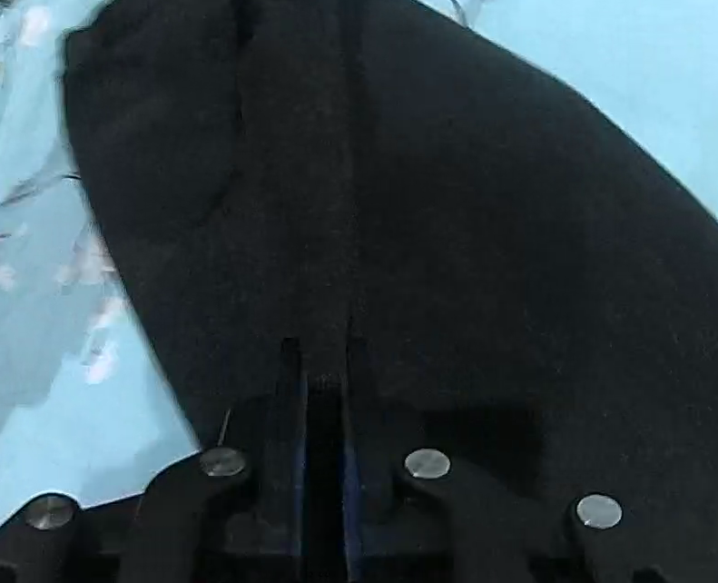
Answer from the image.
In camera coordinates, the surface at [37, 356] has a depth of 22.5cm.
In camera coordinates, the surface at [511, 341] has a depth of 13.6cm.
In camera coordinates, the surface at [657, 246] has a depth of 13.2cm.
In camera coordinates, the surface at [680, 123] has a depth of 16.0cm.
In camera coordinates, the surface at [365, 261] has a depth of 14.8cm.
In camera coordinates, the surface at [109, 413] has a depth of 20.0cm.
